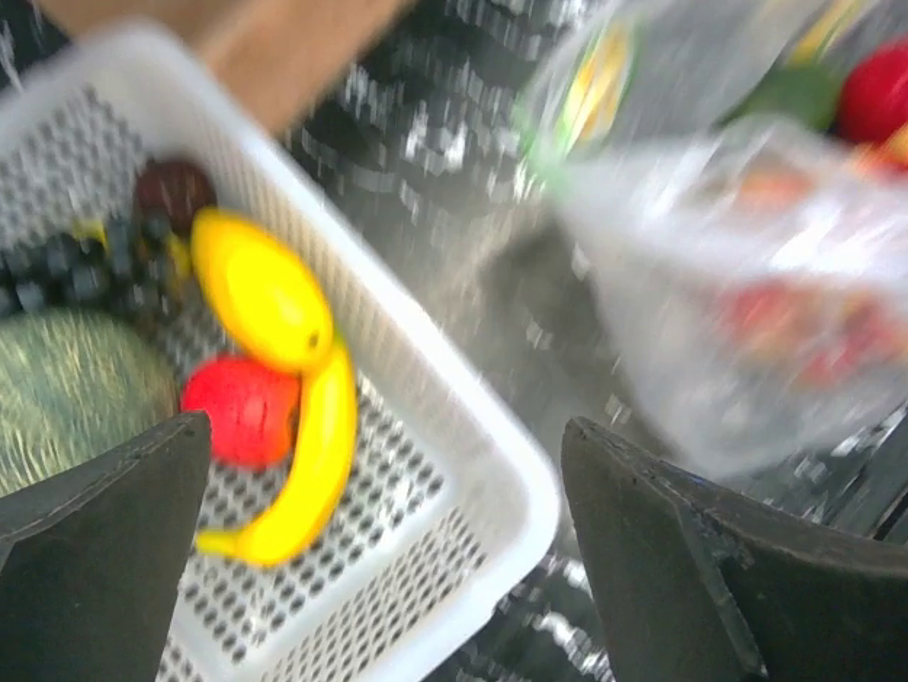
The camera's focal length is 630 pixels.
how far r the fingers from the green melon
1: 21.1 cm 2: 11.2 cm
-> 1
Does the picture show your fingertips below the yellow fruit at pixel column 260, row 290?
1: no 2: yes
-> 2
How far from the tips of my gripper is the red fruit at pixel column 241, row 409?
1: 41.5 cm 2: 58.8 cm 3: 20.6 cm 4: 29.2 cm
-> 3
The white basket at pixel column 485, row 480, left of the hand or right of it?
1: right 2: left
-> 1
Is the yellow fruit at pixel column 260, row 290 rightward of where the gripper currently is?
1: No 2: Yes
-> 1
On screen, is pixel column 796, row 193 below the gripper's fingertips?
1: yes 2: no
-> 2
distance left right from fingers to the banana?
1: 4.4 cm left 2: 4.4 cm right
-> 1
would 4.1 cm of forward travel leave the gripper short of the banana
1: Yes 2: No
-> 1
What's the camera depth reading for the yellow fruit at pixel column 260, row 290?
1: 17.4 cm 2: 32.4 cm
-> 2
